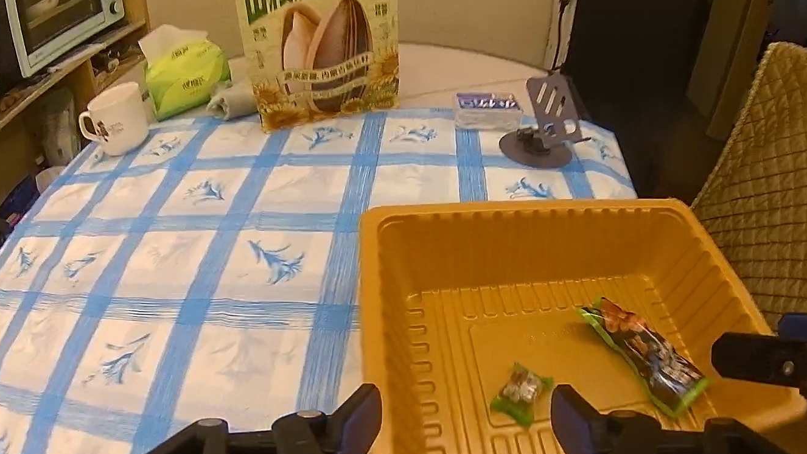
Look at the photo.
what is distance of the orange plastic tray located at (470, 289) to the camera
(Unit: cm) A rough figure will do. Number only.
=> 37
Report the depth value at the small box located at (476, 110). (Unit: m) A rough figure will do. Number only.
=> 0.54
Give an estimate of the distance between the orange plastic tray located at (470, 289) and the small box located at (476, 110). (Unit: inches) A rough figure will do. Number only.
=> 11
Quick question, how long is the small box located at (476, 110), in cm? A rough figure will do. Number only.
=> 9
